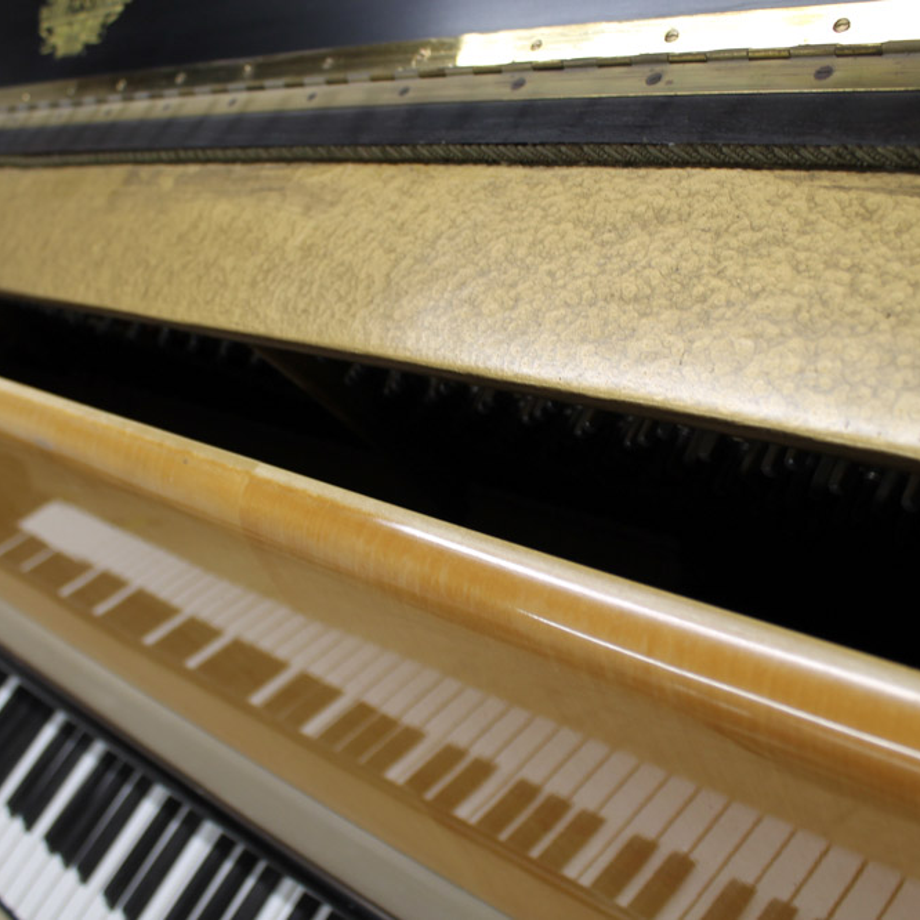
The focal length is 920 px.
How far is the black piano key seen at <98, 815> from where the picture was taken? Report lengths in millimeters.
664mm
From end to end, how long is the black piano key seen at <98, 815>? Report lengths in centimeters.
8.4cm
